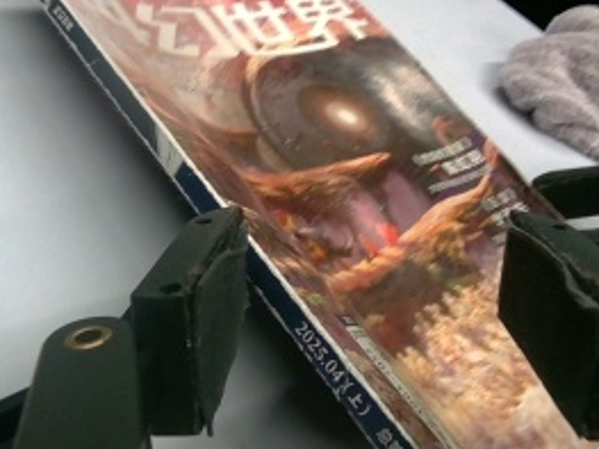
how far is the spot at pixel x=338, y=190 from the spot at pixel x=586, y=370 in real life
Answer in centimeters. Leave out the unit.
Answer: 12.9
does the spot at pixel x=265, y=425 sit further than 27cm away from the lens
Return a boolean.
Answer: false
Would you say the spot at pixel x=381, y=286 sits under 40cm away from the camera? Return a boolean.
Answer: true
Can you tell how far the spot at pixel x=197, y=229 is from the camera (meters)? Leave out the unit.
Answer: 0.093
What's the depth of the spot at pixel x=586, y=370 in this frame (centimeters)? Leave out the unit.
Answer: 7.2
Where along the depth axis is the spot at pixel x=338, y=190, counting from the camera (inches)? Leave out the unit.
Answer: 7.6
